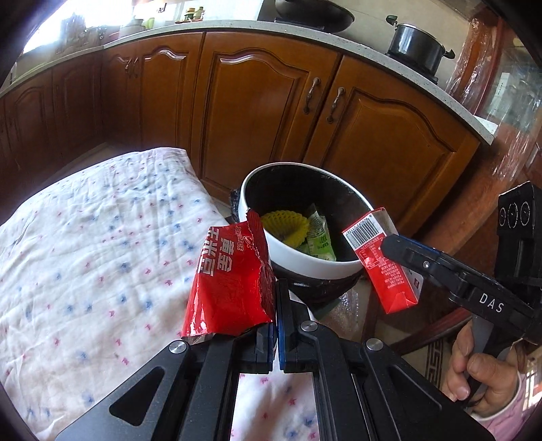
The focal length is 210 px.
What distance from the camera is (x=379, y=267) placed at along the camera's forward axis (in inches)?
5.82

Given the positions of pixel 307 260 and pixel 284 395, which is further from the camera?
pixel 307 260

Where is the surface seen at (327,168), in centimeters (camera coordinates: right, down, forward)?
(16.1, -19.6, 60.9)

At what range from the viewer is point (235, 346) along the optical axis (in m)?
0.069

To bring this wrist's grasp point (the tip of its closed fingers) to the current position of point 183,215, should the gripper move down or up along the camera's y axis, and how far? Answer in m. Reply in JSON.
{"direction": "up", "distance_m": 0.055}

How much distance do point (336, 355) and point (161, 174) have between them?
31.2 centimetres

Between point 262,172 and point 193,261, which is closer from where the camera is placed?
point 193,261

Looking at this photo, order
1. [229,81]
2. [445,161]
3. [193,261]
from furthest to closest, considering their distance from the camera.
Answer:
1. [229,81]
2. [445,161]
3. [193,261]

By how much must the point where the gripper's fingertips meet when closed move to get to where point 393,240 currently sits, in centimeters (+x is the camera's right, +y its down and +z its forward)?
(8.5, -2.9, 0.2)

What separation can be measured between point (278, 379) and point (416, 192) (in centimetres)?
62.1

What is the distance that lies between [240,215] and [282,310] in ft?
0.580

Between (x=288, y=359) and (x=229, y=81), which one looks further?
(x=229, y=81)

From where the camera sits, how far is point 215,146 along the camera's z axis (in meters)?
0.715

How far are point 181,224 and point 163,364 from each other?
0.195 meters

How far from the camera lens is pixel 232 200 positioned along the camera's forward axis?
0.911ft

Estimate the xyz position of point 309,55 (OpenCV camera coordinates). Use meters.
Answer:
(0.089, -0.462, 0.397)

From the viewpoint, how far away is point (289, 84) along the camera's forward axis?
1.564 ft

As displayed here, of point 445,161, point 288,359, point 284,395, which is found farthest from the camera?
point 445,161

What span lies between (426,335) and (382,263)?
0.412 m

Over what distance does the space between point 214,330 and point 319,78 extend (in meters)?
0.587

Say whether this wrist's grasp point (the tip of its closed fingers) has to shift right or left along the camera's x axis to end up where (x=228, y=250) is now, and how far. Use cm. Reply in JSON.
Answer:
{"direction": "left", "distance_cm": 2.2}

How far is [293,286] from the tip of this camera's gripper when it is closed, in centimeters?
10.2

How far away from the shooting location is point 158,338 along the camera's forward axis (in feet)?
0.466

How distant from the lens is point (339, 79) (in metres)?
0.420

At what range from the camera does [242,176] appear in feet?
2.483

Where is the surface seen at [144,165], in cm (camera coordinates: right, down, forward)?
(-21.0, -10.8, 27.9)

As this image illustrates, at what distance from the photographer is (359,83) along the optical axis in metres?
0.405
